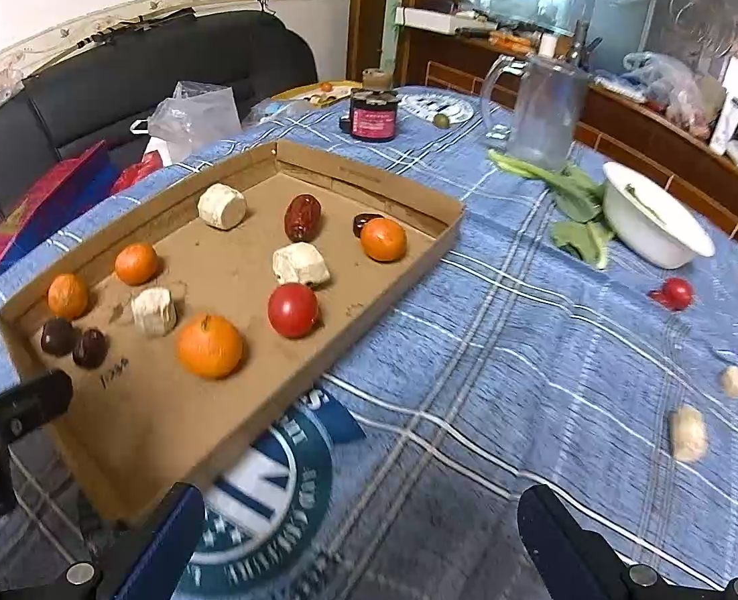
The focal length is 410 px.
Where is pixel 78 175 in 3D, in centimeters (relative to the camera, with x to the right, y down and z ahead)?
(-53.8, -26.1, 61.3)

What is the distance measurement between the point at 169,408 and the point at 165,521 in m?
0.14

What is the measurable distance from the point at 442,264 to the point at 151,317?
0.687 feet

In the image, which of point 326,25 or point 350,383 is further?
point 326,25

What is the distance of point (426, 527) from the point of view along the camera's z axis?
0.553 ft

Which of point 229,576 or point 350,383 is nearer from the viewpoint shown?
point 229,576

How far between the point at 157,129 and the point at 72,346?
2.210 ft

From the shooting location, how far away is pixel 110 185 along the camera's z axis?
27.23 inches

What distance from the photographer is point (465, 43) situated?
984 mm

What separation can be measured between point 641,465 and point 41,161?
1.24 m

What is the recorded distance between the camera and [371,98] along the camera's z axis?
0.45m

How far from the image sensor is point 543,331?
0.874 feet

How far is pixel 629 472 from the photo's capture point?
196 millimetres

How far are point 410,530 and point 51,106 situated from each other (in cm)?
119.0

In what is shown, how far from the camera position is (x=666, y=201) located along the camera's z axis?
1.293ft

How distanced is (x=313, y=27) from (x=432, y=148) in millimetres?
1274

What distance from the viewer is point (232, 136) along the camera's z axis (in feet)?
1.50

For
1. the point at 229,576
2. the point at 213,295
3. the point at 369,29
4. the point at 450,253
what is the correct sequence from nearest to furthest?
the point at 229,576 < the point at 213,295 < the point at 450,253 < the point at 369,29

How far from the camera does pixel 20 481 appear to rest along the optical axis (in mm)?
152

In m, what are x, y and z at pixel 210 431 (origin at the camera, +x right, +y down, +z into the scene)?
(-0.083, 0.066, 0.194)

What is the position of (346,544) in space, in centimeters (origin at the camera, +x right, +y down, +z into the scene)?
(-1.0, 10.8, 16.1)

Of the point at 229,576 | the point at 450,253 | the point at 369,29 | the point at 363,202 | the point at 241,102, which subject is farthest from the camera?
the point at 369,29

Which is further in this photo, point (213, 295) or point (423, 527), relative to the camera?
point (213, 295)
